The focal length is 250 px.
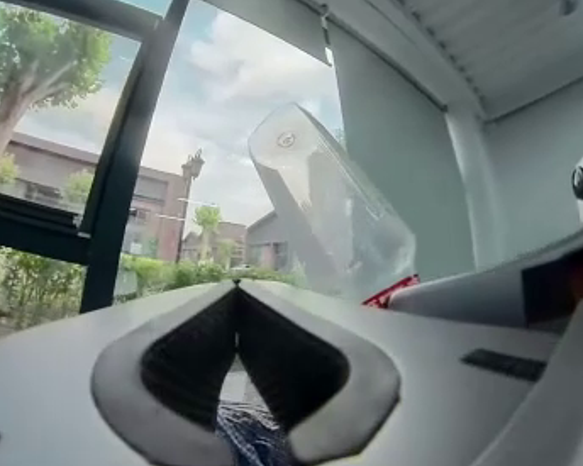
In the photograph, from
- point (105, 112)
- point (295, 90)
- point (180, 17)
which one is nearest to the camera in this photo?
point (105, 112)

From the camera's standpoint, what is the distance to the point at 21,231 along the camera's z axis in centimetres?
42.5

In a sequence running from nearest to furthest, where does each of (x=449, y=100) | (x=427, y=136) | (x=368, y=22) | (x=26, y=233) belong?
1. (x=26, y=233)
2. (x=368, y=22)
3. (x=427, y=136)
4. (x=449, y=100)

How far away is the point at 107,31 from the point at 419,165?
185.4 cm

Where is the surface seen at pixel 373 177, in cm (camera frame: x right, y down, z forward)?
(40.1, -25.3, 122.9)

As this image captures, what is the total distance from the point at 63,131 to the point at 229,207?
0.573 meters

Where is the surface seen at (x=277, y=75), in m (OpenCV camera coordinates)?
(-0.038, -0.666, 0.957)

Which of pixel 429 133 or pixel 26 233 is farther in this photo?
pixel 429 133

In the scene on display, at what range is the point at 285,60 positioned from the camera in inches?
39.32

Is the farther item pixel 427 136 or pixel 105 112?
pixel 427 136

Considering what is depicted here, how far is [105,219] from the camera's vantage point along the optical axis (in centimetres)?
54.5

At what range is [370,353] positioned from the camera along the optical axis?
6.7cm

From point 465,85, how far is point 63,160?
10.424 feet

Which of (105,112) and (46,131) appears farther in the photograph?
(105,112)

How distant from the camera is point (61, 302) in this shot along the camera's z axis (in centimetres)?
54.4

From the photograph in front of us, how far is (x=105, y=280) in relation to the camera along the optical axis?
0.542 meters

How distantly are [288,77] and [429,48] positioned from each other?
1.584 metres

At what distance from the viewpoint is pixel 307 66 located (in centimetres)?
108.2

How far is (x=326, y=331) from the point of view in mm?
79

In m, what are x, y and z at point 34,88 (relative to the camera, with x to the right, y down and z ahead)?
(-0.765, -0.384, 0.436)

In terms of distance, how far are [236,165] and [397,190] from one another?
92.2cm

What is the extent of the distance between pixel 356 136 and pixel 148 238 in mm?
1025

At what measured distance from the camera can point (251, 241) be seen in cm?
86.0
